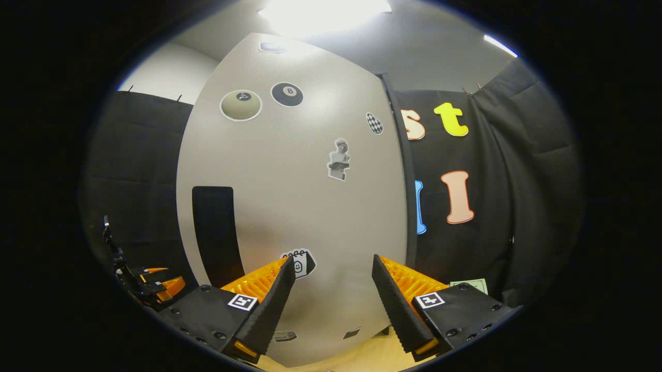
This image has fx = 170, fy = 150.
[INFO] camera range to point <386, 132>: 27.8 centimeters
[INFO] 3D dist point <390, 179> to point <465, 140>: 81.9 centimeters
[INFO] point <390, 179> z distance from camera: 26.5 centimeters
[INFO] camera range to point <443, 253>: 62.9 centimeters
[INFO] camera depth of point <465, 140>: 66.2 centimeters
